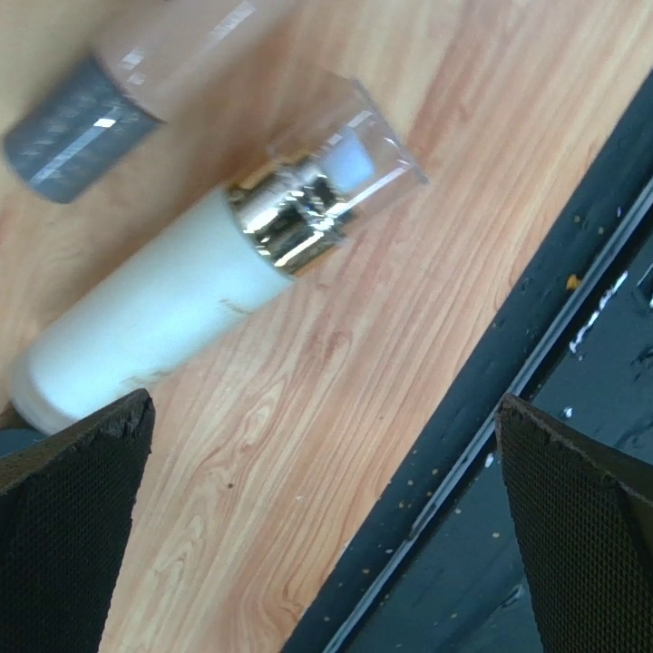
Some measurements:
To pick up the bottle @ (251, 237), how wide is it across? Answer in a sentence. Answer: In reality, the bottle @ (251, 237) is 4.0 cm wide.
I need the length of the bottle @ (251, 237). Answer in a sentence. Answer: Along its longest axis, the bottle @ (251, 237) measures 16.9 cm.
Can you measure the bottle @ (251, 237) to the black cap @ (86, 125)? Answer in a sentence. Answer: In the real scene, the bottle @ (251, 237) and the black cap @ (86, 125) are separated by 6.0 cm, point to point.
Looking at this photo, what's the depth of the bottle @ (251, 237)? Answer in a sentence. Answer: The z-distance from the camera to the bottle @ (251, 237) is 18.9 cm.
